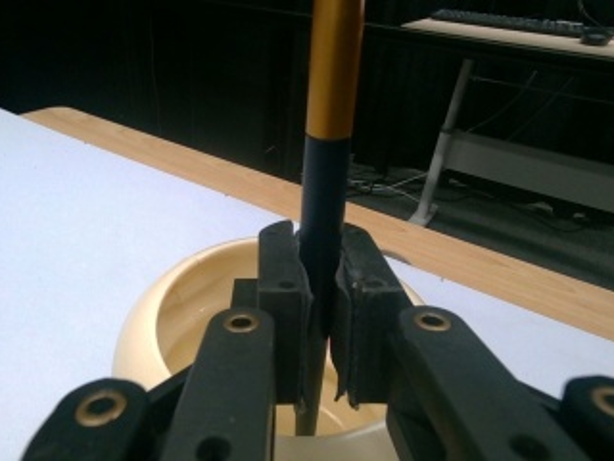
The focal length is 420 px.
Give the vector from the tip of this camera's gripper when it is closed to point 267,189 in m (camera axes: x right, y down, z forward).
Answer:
(-0.042, -0.050, 0.331)

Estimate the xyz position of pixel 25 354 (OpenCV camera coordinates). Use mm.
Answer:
(-153, 67, 214)

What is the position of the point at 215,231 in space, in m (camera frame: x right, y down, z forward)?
(-0.075, 0.001, 0.336)

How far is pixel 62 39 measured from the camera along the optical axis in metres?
1.179

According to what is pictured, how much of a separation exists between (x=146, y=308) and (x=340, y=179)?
0.060m

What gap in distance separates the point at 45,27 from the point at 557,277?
1372 mm

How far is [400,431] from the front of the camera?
0.072 meters

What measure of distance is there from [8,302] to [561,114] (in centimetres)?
168.7

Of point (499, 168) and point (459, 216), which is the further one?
point (459, 216)

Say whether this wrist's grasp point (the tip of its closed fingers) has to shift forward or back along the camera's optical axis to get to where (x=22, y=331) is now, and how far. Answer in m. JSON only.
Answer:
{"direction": "forward", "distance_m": 0.114}

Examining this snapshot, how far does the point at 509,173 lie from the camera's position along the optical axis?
155.2 centimetres

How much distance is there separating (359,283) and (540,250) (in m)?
1.798

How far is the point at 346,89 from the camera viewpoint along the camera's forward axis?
0.241ft

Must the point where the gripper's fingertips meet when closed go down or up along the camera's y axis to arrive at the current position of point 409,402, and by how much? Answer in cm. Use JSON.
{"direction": "down", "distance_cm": 2.2}

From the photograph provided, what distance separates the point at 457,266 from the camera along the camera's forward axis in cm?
36.7

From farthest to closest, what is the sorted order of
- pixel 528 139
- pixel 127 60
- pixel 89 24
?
pixel 528 139 → pixel 127 60 → pixel 89 24

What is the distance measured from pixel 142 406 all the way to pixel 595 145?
5.816 feet

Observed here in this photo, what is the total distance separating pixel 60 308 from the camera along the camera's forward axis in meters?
0.245

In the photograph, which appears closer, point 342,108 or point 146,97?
point 342,108

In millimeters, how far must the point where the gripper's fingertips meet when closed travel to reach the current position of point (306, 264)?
27

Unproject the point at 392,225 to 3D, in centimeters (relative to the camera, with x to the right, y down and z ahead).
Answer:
(8.2, -0.5, 41.1)

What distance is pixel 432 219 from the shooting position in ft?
5.769

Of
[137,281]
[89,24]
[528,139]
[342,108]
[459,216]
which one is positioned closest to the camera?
[342,108]

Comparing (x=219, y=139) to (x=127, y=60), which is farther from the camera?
(x=219, y=139)

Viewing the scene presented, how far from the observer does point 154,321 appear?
0.096 meters

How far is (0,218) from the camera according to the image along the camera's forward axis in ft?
1.032

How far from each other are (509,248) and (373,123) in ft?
2.675
